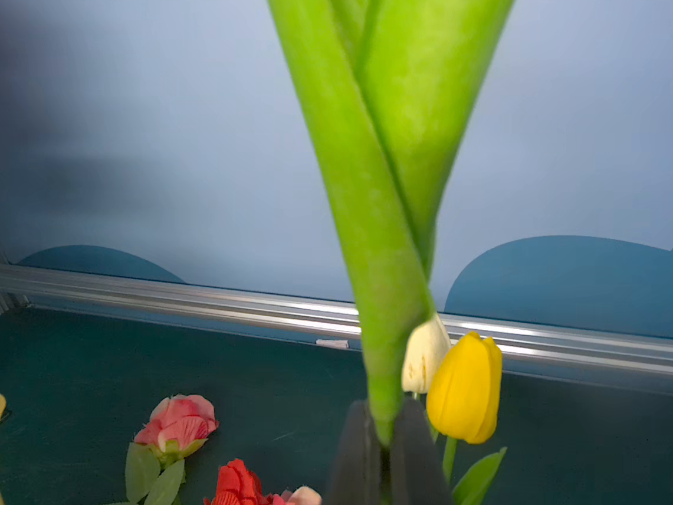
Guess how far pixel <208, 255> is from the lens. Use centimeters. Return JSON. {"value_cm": 61.6}
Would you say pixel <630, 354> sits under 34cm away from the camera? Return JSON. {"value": false}
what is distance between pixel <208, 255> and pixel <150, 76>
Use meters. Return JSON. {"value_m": 0.245}
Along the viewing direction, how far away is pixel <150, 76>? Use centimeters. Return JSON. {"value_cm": 48.1}
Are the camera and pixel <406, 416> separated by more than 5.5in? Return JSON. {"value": false}
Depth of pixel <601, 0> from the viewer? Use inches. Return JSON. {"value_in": 11.9}
